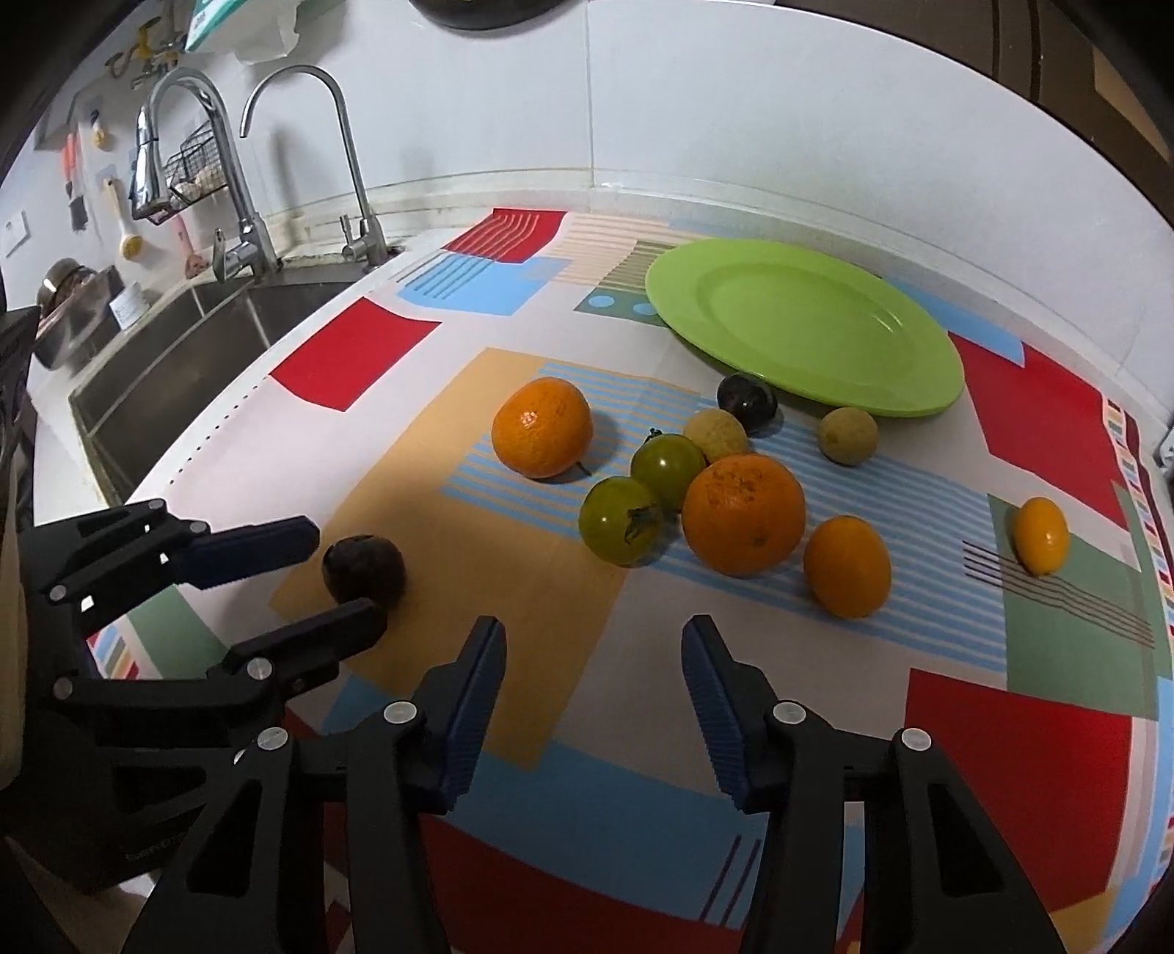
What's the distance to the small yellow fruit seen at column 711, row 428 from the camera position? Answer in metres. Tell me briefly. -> 0.17 m or so.
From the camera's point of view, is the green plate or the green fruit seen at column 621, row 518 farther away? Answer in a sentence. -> That would be the green plate.
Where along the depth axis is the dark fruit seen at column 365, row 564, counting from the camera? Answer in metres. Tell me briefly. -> About 0.14 m from the camera.
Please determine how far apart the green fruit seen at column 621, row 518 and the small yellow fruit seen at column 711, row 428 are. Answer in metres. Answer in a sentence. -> That's roughly 0.05 m.
